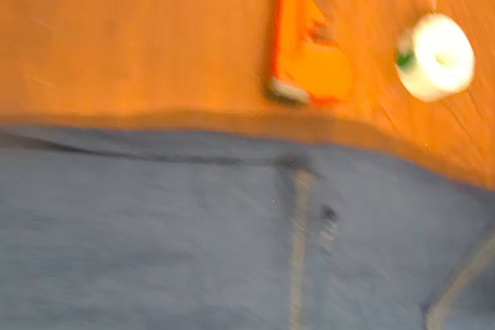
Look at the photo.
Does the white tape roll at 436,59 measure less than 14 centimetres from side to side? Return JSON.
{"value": true}
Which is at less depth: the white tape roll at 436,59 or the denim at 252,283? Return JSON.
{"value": "denim"}
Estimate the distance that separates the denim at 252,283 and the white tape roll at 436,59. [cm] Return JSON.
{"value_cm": 22}
